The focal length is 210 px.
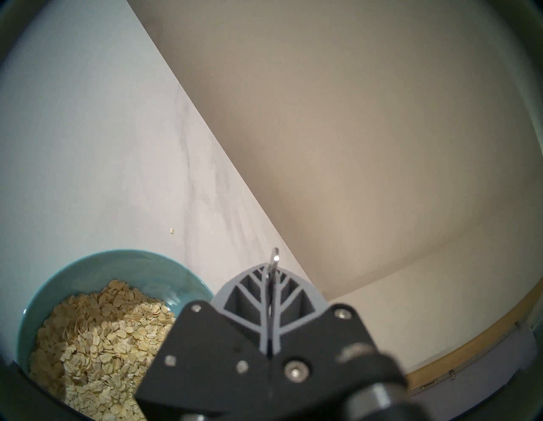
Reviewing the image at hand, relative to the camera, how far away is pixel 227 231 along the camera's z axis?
449 mm

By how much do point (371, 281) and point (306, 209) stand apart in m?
0.732

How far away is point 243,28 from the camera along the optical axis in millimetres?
646

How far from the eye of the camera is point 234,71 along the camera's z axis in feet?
2.360

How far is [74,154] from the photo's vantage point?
0.183 meters

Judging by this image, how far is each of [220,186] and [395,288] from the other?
125.5 cm

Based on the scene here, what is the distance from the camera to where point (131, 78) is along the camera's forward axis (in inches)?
13.97

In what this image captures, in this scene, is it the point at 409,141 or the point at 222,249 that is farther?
the point at 409,141

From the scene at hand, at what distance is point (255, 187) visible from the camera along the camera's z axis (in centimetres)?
95.1

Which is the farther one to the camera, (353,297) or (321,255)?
(353,297)

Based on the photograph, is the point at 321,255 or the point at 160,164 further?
the point at 321,255

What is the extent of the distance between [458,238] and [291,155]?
4.080ft

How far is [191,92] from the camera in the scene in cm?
74.6

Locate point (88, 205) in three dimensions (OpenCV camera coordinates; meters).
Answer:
(-0.181, -0.006, 0.179)

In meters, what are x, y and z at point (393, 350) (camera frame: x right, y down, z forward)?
(0.645, 0.731, 0.946)

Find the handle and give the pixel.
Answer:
(275, 259)

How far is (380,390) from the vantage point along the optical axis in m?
0.037

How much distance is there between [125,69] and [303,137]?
66.2 cm
